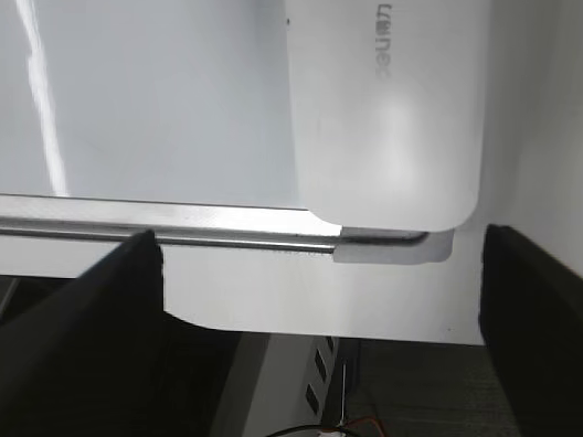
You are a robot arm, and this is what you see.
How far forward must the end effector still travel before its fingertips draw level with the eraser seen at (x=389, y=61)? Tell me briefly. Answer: 67 millimeters.
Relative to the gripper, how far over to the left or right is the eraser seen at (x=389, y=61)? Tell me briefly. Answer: Maybe 23 millimeters to the right.
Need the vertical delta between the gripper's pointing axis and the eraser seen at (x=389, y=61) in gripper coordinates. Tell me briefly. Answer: You need 29 millimeters up.
